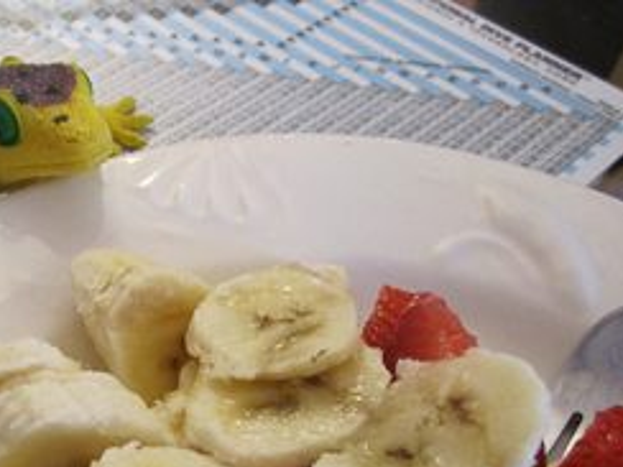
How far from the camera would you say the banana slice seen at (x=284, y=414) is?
It's about 0.276 m away.
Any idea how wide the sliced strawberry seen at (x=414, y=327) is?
My estimate is 0.019 m.
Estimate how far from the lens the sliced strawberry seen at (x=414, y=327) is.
0.289 m, roughly.
